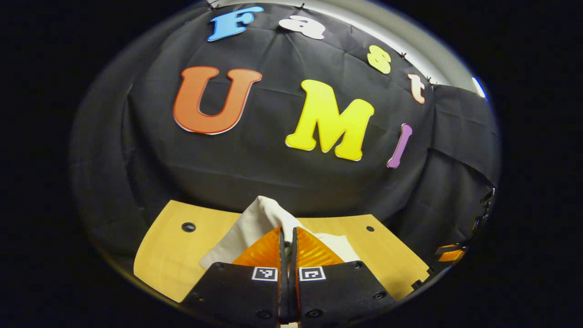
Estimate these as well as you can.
Input: Estimate the distance from the camera to the spot at pixel x=399, y=131. Measure in cm.
Output: 63.4 centimetres
Input: The spot at pixel x=301, y=182 from the spot at pixel x=330, y=267, distance (cm)?
Output: 54.5 centimetres
Input: Camera-to-spot at pixel x=216, y=86 range (cm)?
Output: 40.1 centimetres
Input: Give me the range from the camera to the spot at pixel x=330, y=267. Measure in cm.
Output: 6.1 centimetres
Input: ok so the spot at pixel x=391, y=160 and the spot at pixel x=246, y=178, which one is further away from the camera in this shot
Output: The spot at pixel x=391, y=160
Input: Where along the depth axis is the spot at pixel x=334, y=74, counting from the camera (cm)?
Output: 46.9 centimetres
Input: Range to the spot at pixel x=301, y=182 (cm)?
Output: 60.5 centimetres
